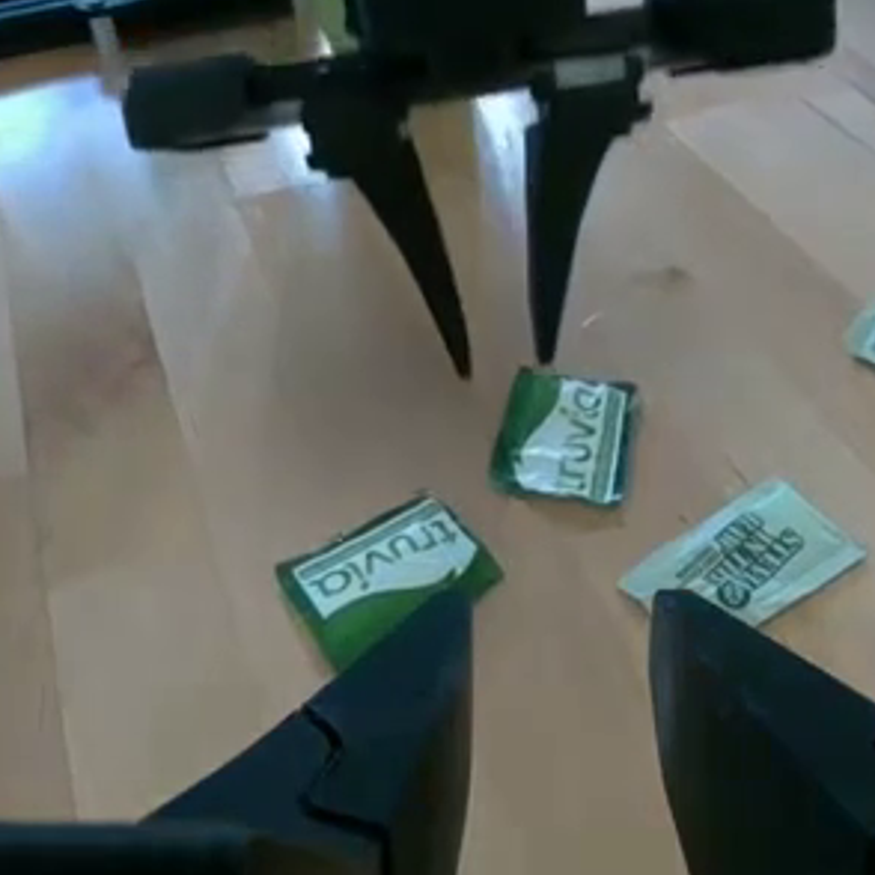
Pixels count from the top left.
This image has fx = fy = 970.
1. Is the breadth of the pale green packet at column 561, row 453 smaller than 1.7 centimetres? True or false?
false
